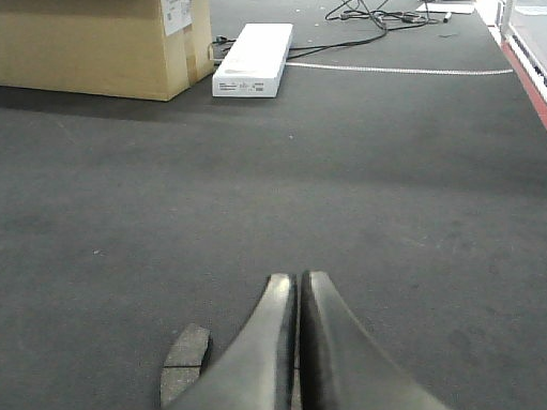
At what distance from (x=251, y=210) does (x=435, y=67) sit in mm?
806

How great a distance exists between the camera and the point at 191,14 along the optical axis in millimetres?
1152

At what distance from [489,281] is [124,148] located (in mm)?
619

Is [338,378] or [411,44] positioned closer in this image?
[338,378]

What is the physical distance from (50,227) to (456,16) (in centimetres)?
167.7

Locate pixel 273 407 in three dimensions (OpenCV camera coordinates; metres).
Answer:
(0.000, 0.026, 0.070)

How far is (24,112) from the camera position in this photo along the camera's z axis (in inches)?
42.38

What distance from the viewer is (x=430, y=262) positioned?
60.4 centimetres

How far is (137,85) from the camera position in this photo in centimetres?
111.7

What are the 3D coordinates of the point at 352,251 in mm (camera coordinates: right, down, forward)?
(94, 55, 630)

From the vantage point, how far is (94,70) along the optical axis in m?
1.13

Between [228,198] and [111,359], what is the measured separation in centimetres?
30.5

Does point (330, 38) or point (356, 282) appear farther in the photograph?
point (330, 38)

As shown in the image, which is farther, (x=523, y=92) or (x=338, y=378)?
(x=523, y=92)

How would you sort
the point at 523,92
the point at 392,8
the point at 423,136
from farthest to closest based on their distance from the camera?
the point at 392,8 → the point at 523,92 → the point at 423,136

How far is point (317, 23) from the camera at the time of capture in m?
1.88

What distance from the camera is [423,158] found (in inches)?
33.46

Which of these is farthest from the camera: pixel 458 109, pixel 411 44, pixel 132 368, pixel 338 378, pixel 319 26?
pixel 319 26

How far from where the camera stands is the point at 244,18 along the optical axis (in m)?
1.98

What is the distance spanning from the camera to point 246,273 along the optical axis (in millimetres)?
598

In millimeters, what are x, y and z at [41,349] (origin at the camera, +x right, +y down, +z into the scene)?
(-214, 133, 511)

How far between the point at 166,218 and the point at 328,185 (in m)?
0.24

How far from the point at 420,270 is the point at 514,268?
4.16 inches
